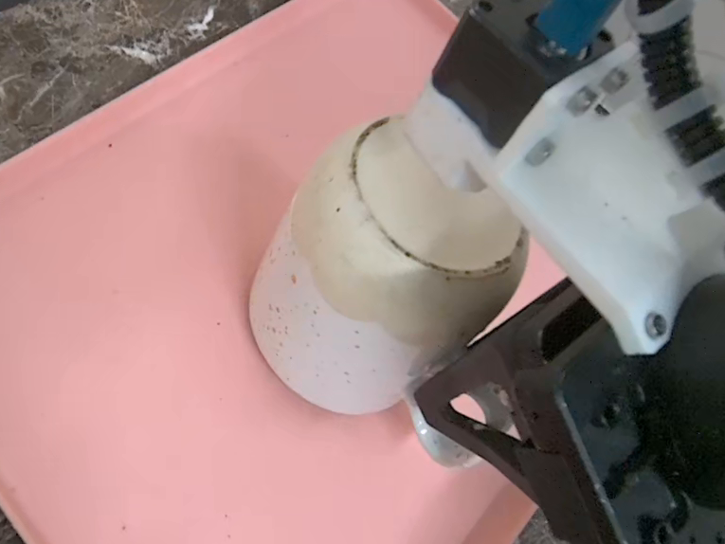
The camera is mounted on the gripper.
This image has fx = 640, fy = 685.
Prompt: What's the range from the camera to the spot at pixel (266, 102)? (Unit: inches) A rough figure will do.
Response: 14

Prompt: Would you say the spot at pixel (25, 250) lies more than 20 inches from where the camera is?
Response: No.

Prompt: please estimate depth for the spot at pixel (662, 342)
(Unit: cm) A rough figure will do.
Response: 18

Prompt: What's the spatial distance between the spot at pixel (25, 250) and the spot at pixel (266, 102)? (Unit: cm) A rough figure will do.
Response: 16

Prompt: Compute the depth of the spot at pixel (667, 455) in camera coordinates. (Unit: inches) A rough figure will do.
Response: 7

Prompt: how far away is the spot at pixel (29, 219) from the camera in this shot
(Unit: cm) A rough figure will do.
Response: 27

